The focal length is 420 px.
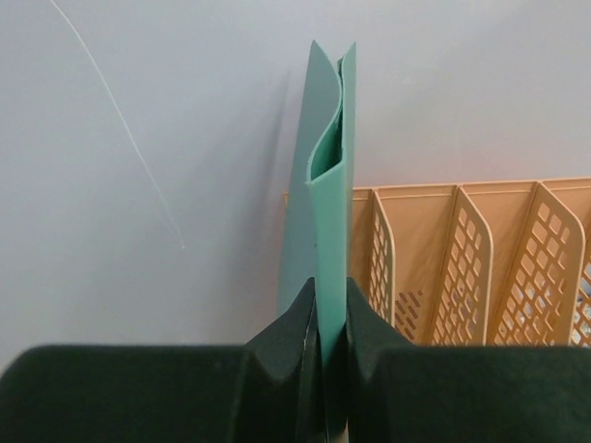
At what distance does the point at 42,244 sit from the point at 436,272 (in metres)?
0.36

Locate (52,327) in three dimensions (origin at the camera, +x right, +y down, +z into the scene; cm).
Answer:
(-21.7, 9.6, 39.5)

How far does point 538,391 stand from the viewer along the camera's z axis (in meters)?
0.03

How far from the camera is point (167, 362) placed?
34 millimetres

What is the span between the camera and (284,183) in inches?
14.54

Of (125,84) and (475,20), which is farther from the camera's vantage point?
(475,20)

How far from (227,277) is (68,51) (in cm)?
22.3

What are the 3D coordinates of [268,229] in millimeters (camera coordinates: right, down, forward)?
(-23, 7, 391)

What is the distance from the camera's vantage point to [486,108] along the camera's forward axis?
37.8 centimetres

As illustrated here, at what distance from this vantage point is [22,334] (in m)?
0.39

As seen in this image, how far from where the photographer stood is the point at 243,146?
341 mm

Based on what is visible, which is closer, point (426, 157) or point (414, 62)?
point (414, 62)

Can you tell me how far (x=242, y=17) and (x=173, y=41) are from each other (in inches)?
1.95

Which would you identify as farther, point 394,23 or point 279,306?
point 279,306

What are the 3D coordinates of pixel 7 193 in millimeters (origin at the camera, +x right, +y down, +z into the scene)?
(-205, -20, 318)

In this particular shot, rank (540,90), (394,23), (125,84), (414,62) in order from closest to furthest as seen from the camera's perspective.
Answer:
(125,84) < (394,23) < (414,62) < (540,90)

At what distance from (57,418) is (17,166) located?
1.090 ft

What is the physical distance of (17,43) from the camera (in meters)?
0.27

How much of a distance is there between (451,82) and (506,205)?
12.9 cm

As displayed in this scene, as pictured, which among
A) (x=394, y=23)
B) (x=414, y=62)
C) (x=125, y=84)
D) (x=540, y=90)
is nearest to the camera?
(x=125, y=84)

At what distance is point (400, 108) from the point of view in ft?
1.17

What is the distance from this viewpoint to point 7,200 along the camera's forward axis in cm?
32.1

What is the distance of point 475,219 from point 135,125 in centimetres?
27.5
